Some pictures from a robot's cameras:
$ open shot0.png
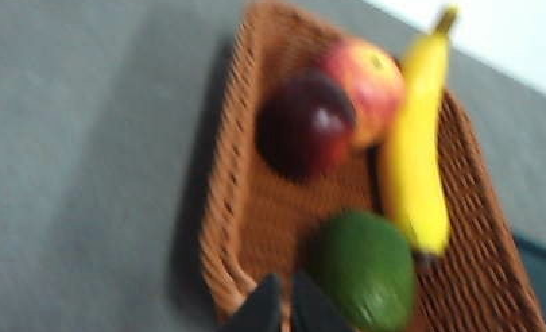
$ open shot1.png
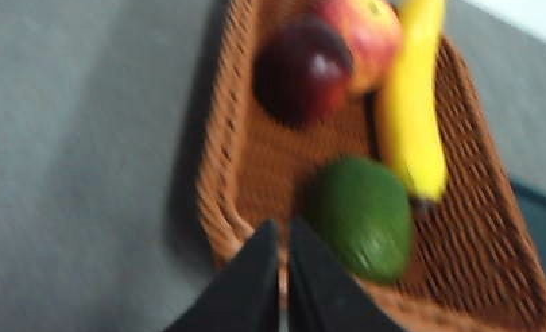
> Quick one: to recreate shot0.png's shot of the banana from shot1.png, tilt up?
yes
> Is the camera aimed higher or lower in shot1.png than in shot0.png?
lower
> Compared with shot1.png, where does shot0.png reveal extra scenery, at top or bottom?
top
